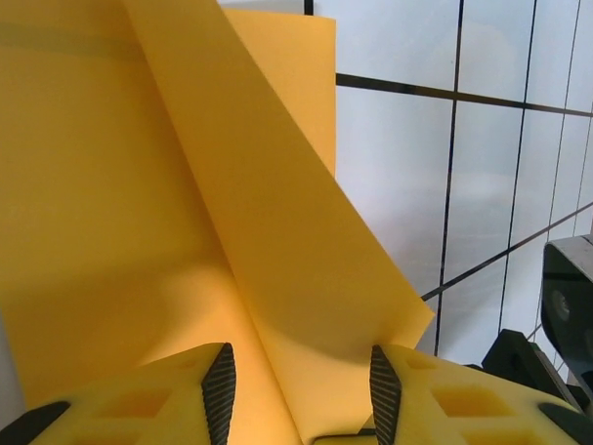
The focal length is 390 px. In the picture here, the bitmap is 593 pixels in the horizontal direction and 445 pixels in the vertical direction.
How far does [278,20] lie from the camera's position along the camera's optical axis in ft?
0.351

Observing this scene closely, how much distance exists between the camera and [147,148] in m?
0.090

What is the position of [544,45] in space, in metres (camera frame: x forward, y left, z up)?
(0.261, -0.170, 0.122)

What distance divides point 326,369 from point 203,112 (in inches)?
2.88

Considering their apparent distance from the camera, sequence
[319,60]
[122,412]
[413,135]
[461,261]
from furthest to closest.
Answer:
[461,261] > [413,135] > [319,60] > [122,412]

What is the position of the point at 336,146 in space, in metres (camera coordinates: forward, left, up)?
(0.134, -0.014, 0.026)

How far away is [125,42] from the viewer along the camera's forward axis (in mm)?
83

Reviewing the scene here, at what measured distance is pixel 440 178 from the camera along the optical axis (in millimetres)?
189

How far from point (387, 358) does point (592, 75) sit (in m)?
0.423

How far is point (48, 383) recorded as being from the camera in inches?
3.27

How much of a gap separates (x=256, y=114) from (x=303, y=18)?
56 millimetres

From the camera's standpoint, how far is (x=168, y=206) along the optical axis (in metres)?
0.095

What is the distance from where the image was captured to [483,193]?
22.7 cm

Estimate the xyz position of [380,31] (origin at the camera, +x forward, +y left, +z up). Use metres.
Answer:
(0.141, -0.031, 0.070)

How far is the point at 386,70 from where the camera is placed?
0.482ft

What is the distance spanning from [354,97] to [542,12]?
7.96 inches

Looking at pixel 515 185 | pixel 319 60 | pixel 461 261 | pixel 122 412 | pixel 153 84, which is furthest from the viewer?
pixel 515 185

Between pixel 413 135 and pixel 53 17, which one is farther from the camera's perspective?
pixel 413 135

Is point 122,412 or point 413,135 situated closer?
point 122,412

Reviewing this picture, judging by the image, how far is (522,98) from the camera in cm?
24.8

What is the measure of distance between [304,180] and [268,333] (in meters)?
0.048

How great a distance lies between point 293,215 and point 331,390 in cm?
6.2

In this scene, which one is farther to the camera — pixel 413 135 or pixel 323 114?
pixel 413 135
